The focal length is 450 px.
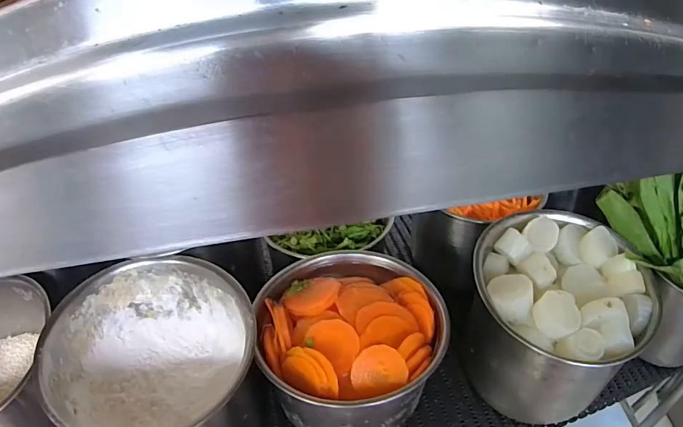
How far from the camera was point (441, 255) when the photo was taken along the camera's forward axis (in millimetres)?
425

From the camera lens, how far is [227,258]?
1.217 feet

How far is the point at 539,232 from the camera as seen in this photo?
339mm

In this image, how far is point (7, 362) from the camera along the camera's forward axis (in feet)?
0.977

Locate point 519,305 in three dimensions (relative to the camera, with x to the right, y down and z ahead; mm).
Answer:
(122, 60, 283)

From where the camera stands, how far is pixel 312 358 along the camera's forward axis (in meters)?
0.268

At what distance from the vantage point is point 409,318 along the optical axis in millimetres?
306

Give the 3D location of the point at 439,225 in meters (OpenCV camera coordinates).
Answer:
(0.094, 0.011, 0.421)

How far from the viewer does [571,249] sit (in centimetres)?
33.2

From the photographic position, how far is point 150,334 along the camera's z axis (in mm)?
343

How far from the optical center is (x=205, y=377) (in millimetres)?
327
